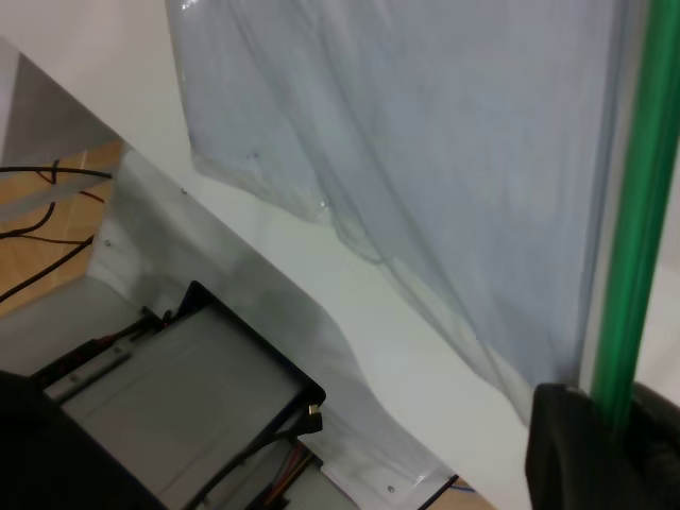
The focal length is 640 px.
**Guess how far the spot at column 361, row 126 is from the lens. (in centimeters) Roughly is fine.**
Maybe 24 centimeters.

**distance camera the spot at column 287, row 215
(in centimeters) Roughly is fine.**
The camera is 28 centimeters from the spot at column 287, row 215.

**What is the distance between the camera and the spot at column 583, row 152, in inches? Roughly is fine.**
Around 8 inches.

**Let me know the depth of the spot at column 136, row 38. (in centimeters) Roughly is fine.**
It's 28 centimeters away.

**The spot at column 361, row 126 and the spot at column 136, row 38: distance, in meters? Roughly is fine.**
Around 0.11 meters, point to point.

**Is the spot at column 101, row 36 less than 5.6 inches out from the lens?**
no

